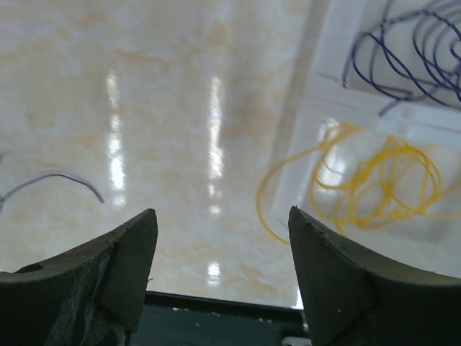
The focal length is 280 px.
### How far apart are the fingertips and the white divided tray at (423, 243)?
Something like 9.2 in.

